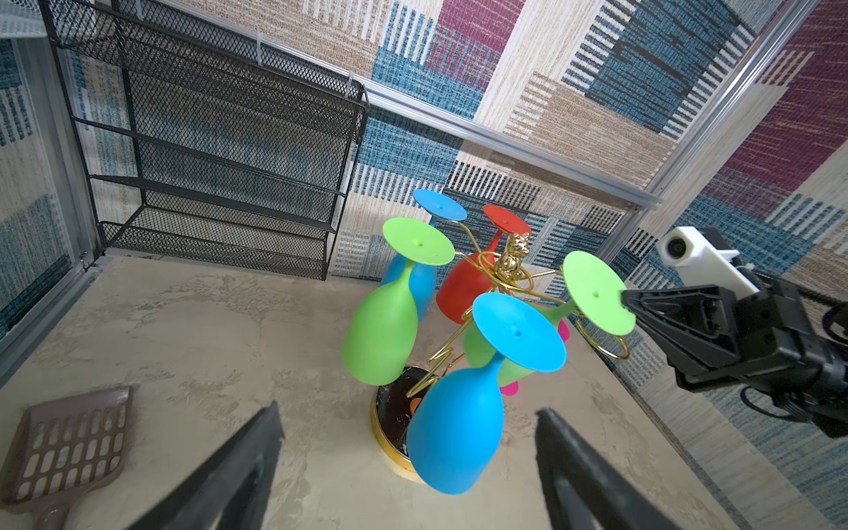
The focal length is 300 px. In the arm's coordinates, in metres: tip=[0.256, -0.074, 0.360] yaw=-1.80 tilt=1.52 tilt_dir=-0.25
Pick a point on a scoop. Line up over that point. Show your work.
Scoop: pixel (69, 441)
Going straight down, the gripper lands: below the image
Gap right in the image: about -0.265 m
Gap up in the image: about 0.133 m
Image right, in the arm's axes = (cos(yaw), sin(yaw)) = (cos(-1.80), sin(-1.80)) = (-0.227, -0.974)
Image up, in the arm's axes = (-sin(yaw), cos(yaw)) = (0.974, -0.227)
Move = gap right * image right + gap up * image up = -0.265 * (-0.227, -0.974) + 0.133 * (0.974, -0.227) = (0.190, 0.228) m
Goal = tip + move = (0.256, -0.074) + (0.190, 0.228) = (0.446, 0.154) m
Length of the move = sqrt(0.190^2 + 0.228^2) = 0.297 m
Lined up before the move (within 0.02 m)? 0.297 >= 0.02, so no
